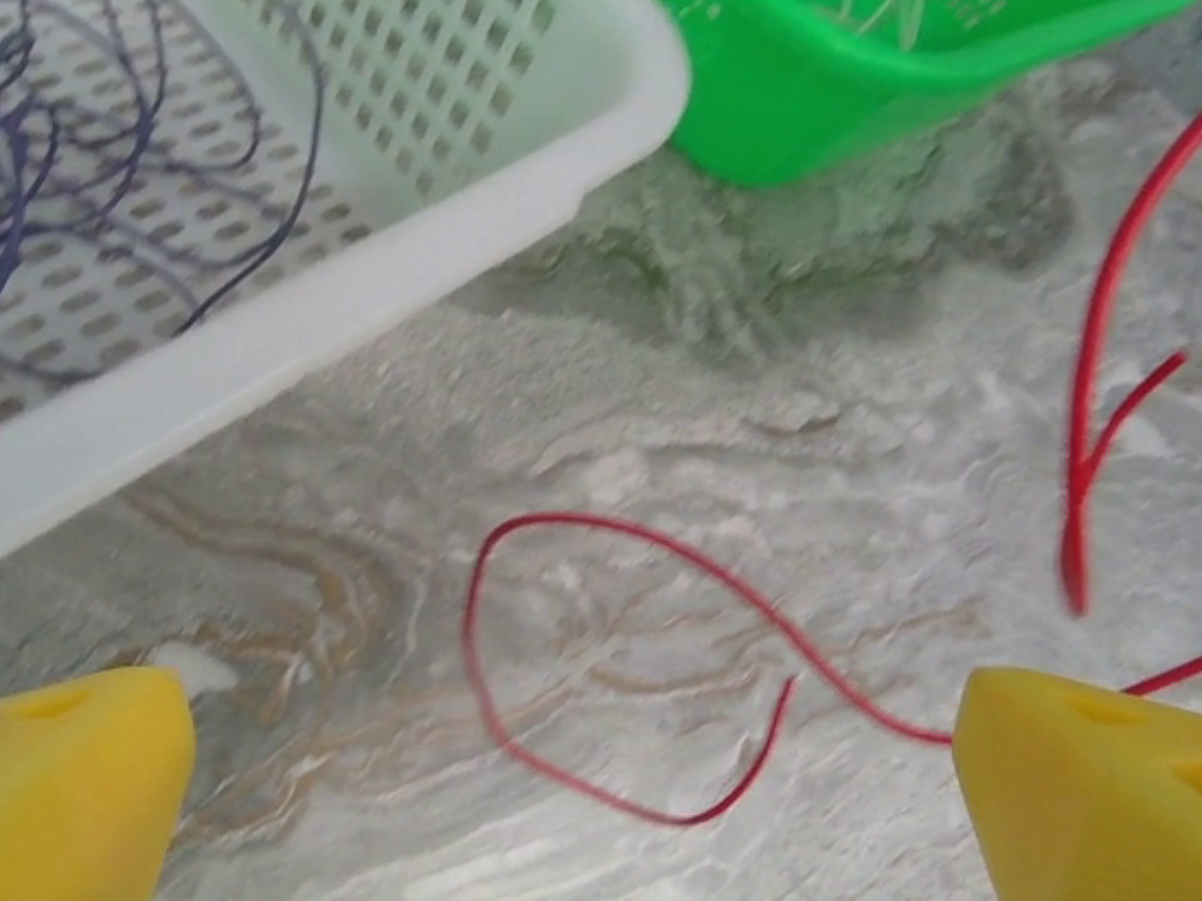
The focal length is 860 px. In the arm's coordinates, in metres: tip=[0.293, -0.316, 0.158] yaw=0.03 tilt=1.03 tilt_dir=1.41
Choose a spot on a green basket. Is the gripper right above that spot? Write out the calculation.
Green basket: at (900, 64)
Spot straight below the gripper: (396, 829)
Offset right in the picture ≈ 0.111 m
Offset up in the picture ≈ 0.194 m
Picture right, in the arm's axes = (cos(yaw), sin(yaw)) = (cos(0.03), sin(0.03)) = (1.000, 0.030)
Picture up, in the arm's axes = (-sin(yaw), cos(yaw)) = (-0.030, 1.000)
Move = offset right × picture right + offset up × picture up = 0.111 × (1.000, 0.030) + 0.194 × (-0.030, 1.000) = (0.105, 0.197) m
New position = tip + move = (0.293, -0.316) + (0.105, 0.197) = (0.398, -0.119) m
Length of the move = √(0.105² + 0.197²) = 0.223 m
Lined up (within 0.02 m)? 0.223 ≥ 0.02, so no
